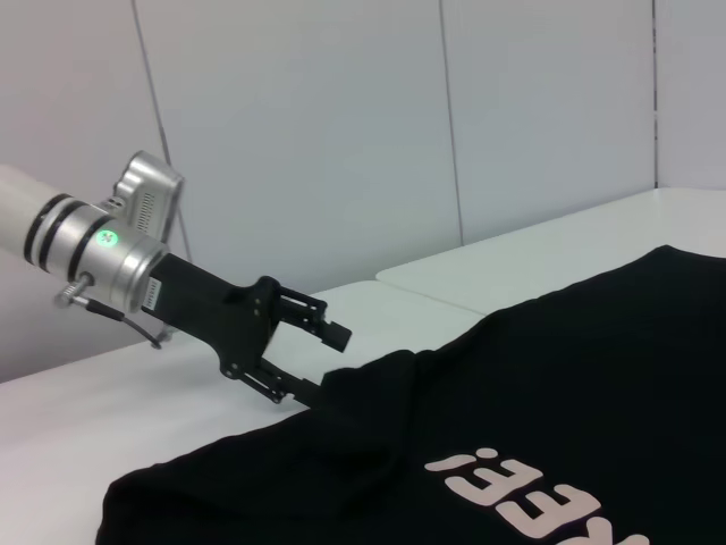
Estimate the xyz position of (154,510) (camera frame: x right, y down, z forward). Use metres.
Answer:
(-0.133, 0.146, 0.429)

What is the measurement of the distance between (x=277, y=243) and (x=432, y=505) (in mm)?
554

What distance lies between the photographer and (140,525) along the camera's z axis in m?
0.418

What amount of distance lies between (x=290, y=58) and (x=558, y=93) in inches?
16.84

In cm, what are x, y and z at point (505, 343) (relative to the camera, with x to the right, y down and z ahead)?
(12.0, 6.2, 61.4)

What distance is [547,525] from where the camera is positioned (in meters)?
0.368

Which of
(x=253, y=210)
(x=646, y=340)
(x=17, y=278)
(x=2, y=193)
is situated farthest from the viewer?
(x=253, y=210)

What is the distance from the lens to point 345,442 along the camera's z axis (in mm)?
458

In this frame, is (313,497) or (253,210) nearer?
(313,497)

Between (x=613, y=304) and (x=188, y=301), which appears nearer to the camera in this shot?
(x=188, y=301)

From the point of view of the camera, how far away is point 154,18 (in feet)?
2.553

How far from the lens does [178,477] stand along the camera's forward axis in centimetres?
45.5

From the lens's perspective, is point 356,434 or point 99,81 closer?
point 356,434

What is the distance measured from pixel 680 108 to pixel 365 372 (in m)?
0.805

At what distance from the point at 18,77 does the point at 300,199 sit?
34.3 centimetres

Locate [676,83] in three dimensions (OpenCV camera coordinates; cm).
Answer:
(48.2, -30.0, 109.4)

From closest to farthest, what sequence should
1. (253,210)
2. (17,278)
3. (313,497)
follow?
(313,497) < (17,278) < (253,210)

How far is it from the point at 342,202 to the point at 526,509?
1.976 feet

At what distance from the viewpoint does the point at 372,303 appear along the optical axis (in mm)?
802

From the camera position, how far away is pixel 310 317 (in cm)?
53.5

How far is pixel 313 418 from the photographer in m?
0.500

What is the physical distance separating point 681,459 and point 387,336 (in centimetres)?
32.9

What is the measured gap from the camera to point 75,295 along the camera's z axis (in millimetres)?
519
